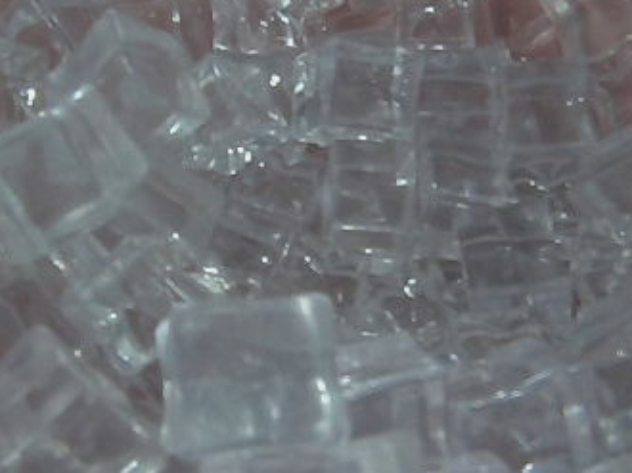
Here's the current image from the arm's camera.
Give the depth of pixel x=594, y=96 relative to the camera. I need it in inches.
8.2 in from the camera.

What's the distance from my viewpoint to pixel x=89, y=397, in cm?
About 13.4 cm.

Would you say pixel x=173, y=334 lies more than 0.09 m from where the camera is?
Yes.

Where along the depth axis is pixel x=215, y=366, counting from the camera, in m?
Looks like 0.132 m.

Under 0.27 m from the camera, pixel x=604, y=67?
Yes.

